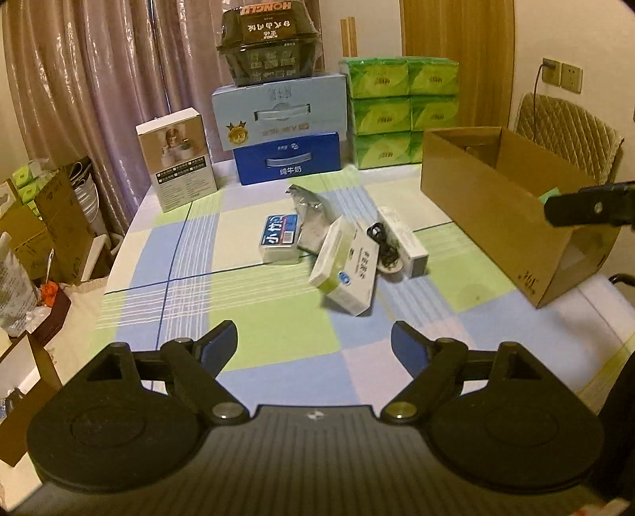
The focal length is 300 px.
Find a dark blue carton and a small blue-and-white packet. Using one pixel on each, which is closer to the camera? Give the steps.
Dark blue carton: pixel (288, 159), depth ~ 59.1 cm
Small blue-and-white packet: pixel (279, 237), depth ~ 41.4 cm
Depths: 41.4 < 59.1
Answer: small blue-and-white packet
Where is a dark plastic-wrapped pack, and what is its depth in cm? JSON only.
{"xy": [270, 44], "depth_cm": 44.6}
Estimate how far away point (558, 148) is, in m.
0.653
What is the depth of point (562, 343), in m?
0.253
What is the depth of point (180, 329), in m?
0.336
